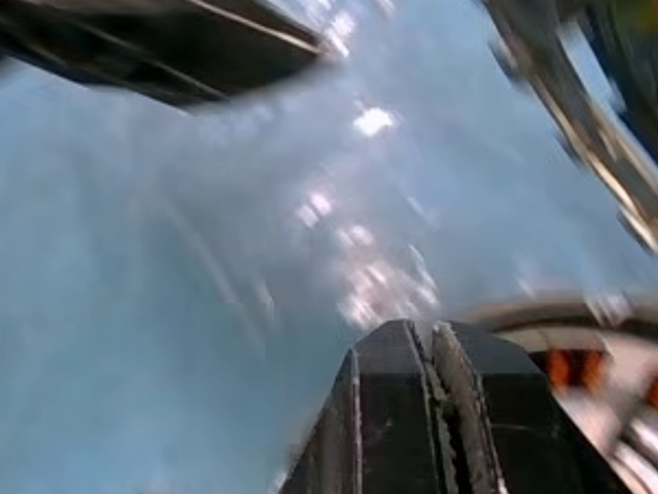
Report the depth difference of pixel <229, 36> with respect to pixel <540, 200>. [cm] -9.1
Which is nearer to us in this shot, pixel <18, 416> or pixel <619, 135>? pixel <619, 135>
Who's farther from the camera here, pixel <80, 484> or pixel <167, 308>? pixel <167, 308>
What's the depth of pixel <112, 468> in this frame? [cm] 20.8
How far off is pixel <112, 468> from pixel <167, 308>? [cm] 5.0
